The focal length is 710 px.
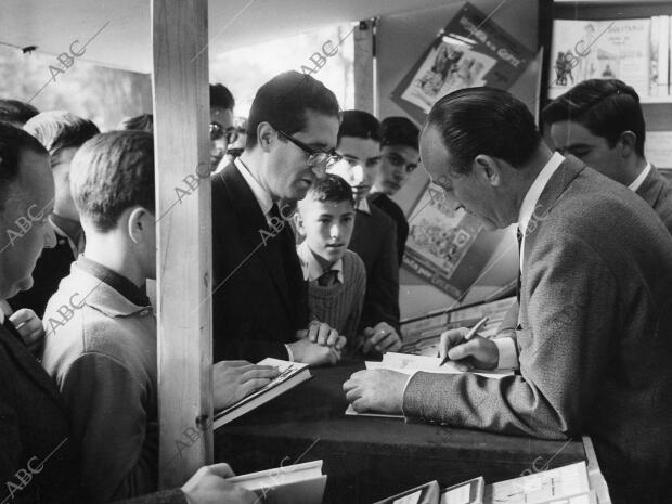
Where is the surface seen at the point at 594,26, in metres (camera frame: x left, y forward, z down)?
(-1.37, 3.77, -1.19)

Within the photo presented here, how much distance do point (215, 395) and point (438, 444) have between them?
0.47 m

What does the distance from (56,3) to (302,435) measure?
6.17 ft

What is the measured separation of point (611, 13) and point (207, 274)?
10.7 ft

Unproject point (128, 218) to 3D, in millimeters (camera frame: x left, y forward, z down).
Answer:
(423, 1453, -68)

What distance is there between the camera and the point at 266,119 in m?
2.14

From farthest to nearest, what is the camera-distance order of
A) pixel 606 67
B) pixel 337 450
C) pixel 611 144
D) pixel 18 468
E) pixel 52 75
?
pixel 606 67, pixel 52 75, pixel 611 144, pixel 337 450, pixel 18 468

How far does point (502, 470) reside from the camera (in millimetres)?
1310

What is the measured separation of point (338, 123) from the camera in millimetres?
2225

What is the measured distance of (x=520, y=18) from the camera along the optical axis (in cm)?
400

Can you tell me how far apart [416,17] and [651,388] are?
126 inches

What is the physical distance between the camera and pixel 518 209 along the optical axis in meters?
1.61

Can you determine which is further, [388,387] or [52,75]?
[52,75]

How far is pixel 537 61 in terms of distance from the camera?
395 cm

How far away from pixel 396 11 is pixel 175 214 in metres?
3.17

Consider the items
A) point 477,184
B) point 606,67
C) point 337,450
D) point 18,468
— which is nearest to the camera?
point 18,468

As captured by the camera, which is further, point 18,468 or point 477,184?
point 477,184

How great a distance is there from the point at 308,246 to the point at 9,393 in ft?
5.78

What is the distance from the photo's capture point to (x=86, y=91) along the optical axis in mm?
3592

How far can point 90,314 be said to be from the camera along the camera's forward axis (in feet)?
4.52

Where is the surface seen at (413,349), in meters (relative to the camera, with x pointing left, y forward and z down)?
(-0.30, 2.77, 0.38)

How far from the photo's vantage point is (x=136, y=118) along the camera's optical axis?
2.71 m

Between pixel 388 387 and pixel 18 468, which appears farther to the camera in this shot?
pixel 388 387
